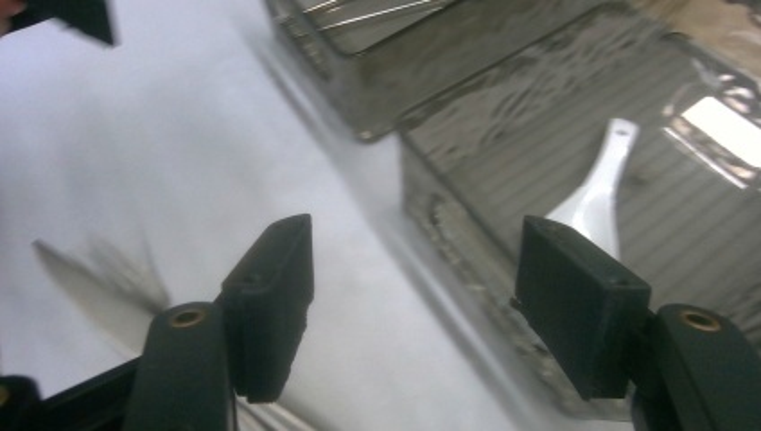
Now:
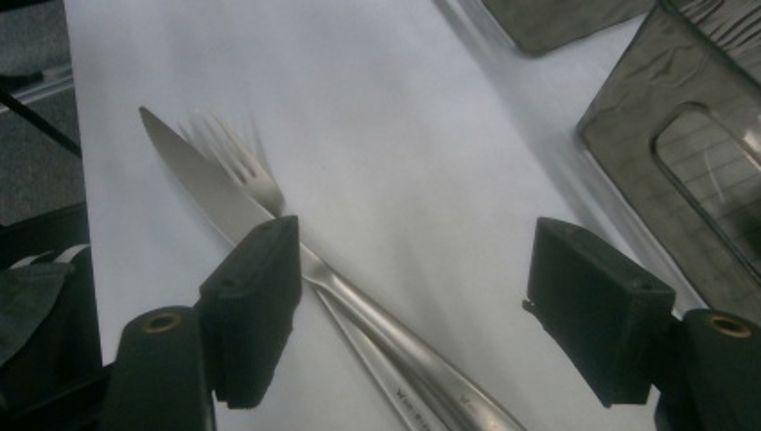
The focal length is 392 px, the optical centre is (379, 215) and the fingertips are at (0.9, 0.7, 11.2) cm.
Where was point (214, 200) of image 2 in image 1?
[103, 311]
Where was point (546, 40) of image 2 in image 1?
[375, 130]
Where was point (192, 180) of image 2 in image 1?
[83, 298]
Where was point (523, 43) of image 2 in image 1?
[358, 134]
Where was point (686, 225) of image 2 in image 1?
[478, 276]
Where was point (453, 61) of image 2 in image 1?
[305, 155]
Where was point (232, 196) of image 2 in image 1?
[118, 306]
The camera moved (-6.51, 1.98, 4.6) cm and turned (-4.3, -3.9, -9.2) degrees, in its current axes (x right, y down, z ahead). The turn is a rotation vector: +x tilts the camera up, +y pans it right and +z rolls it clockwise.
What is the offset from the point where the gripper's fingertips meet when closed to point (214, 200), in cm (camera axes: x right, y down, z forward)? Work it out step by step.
In image 1: (103, 311)
Lens distortion: small
Corrected for the turn = (103, 311) rotated by (4.3, 3.9, 9.2) degrees = (135, 236)
Shift in x = 135 - 214 = -79 px
Pixels from centre = 135 - 379 = -244 px
Depth = (focal length * move right - pixels from centre * move ahead) / shift = (392 * (-6.51) - (-244) * 4.6) / (-79) = (-2551.92 - (-1122.4)) / (-79) = -1429.52 / (-79) = 18.1 cm
Right of the camera = (x - centre x) * depth / focal length = (214 - 379) * 18.1 / 392 = -7.6 cm
Down from the camera = (y - centre y) * depth / focal length = (200 - 215) * 18.1 / 392 = -0.7 cm
Offset = (right, down, depth) - fingertips = (-7.6, -0.7, 18.1) - (0.9, 0.7, 11.2) = (-8.5, -1.4, 6.9) cm
Between the fingers? no
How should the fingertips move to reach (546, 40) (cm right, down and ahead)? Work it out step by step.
In image 1: (375, 130)
Lens distortion: small
Corrected for the turn = (375, 130) rotated by (4.3, 3.9, 9.2) degrees = (418, 101)
Shift in x = 418 - 546 = -128 px
Pixels from centre = 418 - 379 = 39 px
Depth = (focal length * move right - pixels from centre * move ahead) / shift = (392 * (-6.51) - 39 * 4.6) / (-128) = (-2551.92 - 179.4) / (-128) = -2731.32 / (-128) = 21.3 cm
Right of the camera = (x - centre x) * depth / focal length = (546 - 379) * 21.3 / 392 = 9.1 cm
Down from the camera = (y - centre y) * depth / focal length = (40 - 215) * 21.3 / 392 = -9.5 cm
Offset = (right, down, depth) - fingertips = (9.1, -9.5, 21.3) - (0.9, 0.7, 11.2) = (8.2, -10.2, 10.1) cm
Between the fingers? no
